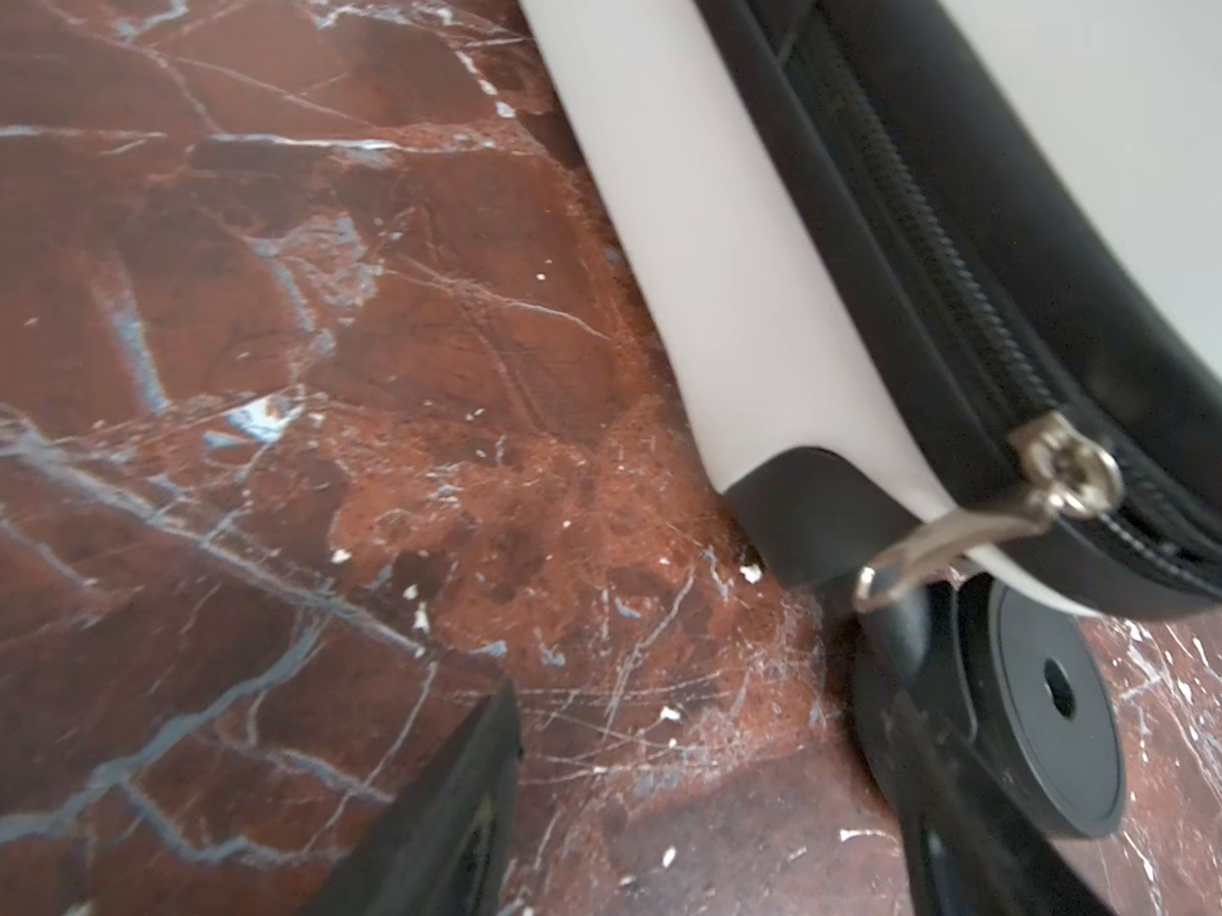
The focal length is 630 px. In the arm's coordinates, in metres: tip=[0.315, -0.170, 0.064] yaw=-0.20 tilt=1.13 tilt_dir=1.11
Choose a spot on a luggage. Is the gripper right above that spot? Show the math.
Luggage: pixel (1095, 124)
Spot straight below the gripper: (576, 765)
Offset right in the image ≈ 0.013 m
Offset up in the image ≈ 0.054 m
Image right, in the arm's axes = (cos(yaw), sin(yaw)) = (cos(-0.20), sin(-0.20)) = (0.980, -0.199)
Image up, in the arm's axes = (-sin(yaw), cos(yaw)) = (0.199, 0.980)
Move = offset right * image right + offset up * image up = 0.013 * (0.980, -0.199) + 0.054 * (0.199, 0.980) = (0.023, 0.050) m
New position = tip + move = (0.315, -0.170) + (0.023, 0.050) = (0.338, -0.120) m
Distance to move = sqrt(0.023^2 + 0.050^2) = 0.055 m
Lined up (within 0.02 m)? 0.055 >= 0.02, so no
